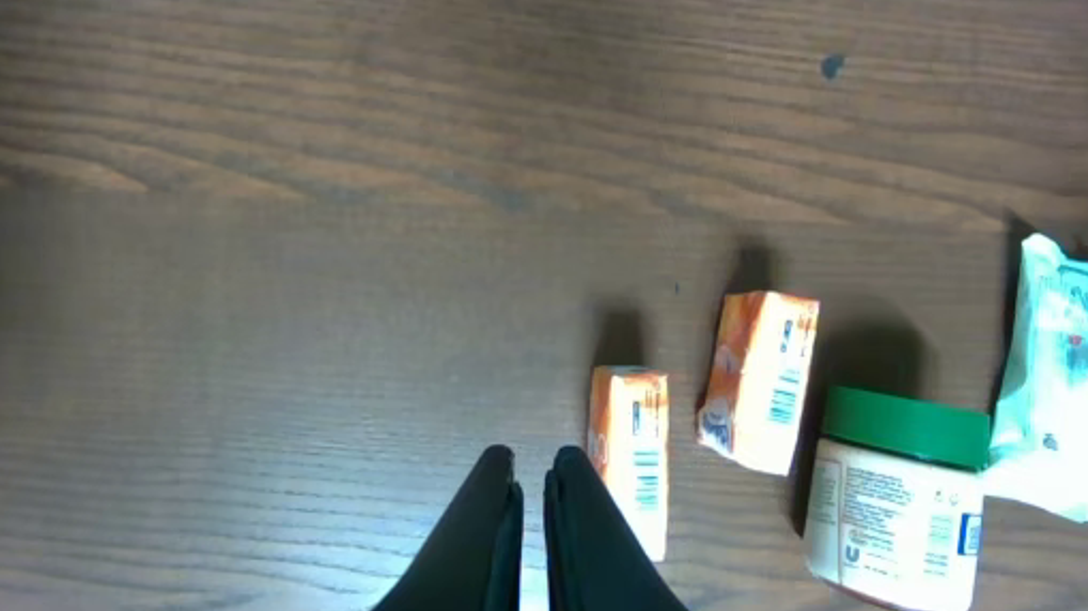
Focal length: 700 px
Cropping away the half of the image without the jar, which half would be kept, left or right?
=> right
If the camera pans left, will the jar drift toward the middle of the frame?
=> no
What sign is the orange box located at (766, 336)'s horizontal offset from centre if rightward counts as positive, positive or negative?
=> positive
